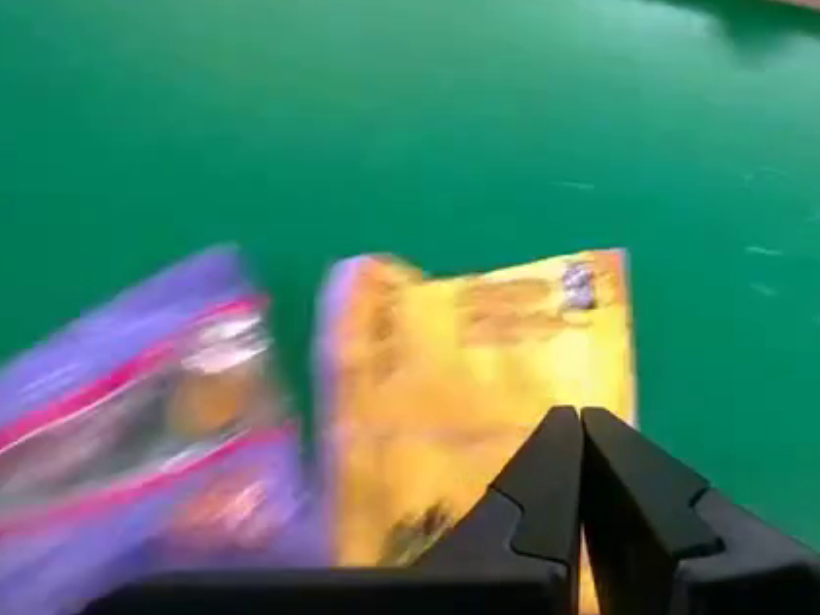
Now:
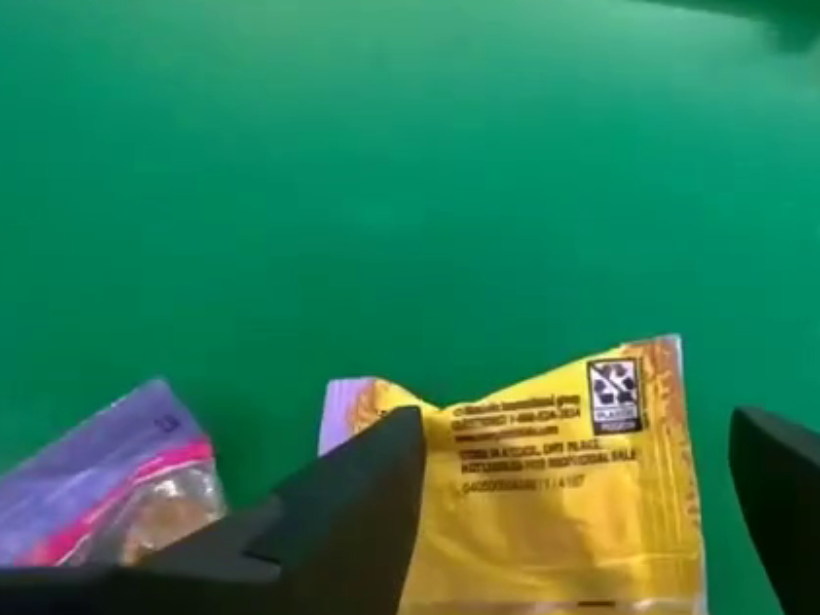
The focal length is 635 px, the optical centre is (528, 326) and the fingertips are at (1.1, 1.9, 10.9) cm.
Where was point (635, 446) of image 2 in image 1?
[590, 319]
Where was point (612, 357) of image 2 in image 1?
[575, 258]
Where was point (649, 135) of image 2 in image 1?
[618, 100]
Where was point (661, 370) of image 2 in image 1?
[611, 270]
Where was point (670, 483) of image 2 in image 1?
[613, 348]
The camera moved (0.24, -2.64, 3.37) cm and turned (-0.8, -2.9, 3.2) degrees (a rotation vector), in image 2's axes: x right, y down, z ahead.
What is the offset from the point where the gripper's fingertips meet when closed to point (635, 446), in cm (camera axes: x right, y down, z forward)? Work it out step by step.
Match in image 1: (590, 319)
Lens distortion: small
Without the rotation = (590, 319) rotated by (0.8, 2.9, -3.2) degrees = (622, 306)
Parallax in y = 306 − 446 = -140 px
Pixels from centre = 306 − 326 = -20 px
Depth = (focal length × move down − pixels from centre × move ahead) / parallax = (635 × (-2.64) − (-20) × 3.37) / (-140) = (-1676.4 − (-67.4)) / (-140) = -1609 / (-140) = 11.5 cm
Right of the camera = (x − centre x) × depth / focal length = (635 − 528) × 11.5 / 635 = 1.9 cm
Down from the camera = (y − centre y) × depth / focal length = (446 − 326) × 11.5 / 635 = 2.2 cm
From the fingertips = (right, down, depth) − fingertips = (1.9, 2.2, 11.5) − (1.1, 1.9, 10.9) = (0.8, 0.3, 0.6) cm
Between the fingers? yes
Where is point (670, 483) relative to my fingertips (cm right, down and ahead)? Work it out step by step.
Match in image 1: (613, 348)
Lens distortion: small
Without the rotation = (613, 348) rotated by (0.8, 2.9, -3.2) degrees = (647, 334)
Parallax in y = 334 − 483 = -149 px
Pixels from centre = 334 − 326 = 8 px
Depth = (focal length × move down − pixels from centre × move ahead) / parallax = (635 × (-2.64) − 8 × 3.37) / (-149) = (-1676.4 − 26.96) / (-149) = -1703.36 / (-149) = 11.4 cm
Right of the camera = (x − centre x) × depth / focal length = (670 − 528) × 11.4 / 635 = 2.5 cm
Down from the camera = (y − centre y) × depth / focal length = (483 − 326) × 11.4 / 635 = 2.8 cm
From the fingertips = (right, down, depth) − fingertips = (2.5, 2.8, 11.4) − (1.1, 1.9, 10.9) = (1.4, 0.9, 0.5) cm
Between the fingers? maybe
